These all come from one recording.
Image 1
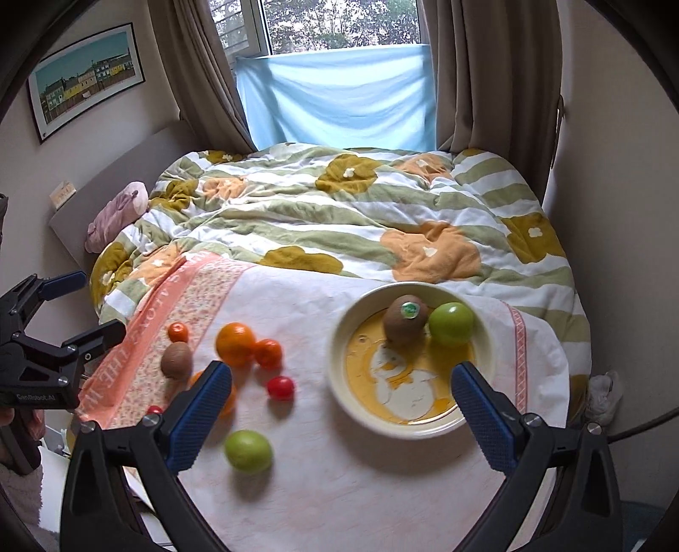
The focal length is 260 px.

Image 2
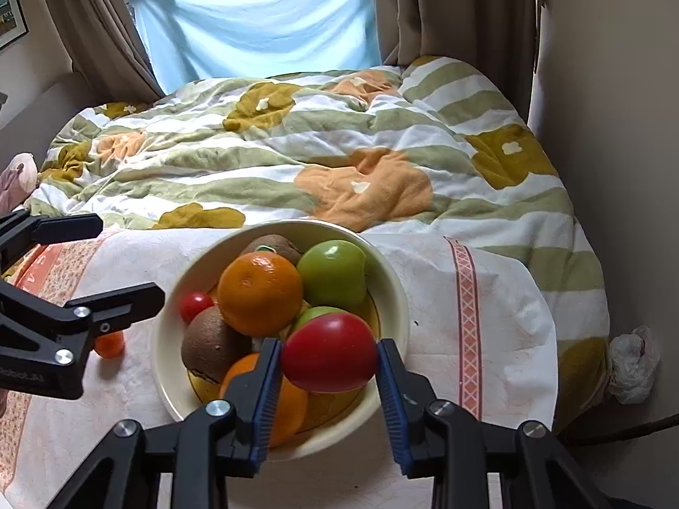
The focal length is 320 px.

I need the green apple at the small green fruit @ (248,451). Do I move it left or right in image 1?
left
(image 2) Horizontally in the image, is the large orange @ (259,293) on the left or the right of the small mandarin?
right
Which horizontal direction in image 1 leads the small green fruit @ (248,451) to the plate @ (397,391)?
right
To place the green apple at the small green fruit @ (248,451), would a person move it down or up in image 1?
down
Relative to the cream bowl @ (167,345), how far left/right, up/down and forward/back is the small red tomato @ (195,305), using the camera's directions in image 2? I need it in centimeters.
right 2.3; up 3.2; forward 1.2
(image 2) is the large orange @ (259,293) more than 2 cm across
Yes
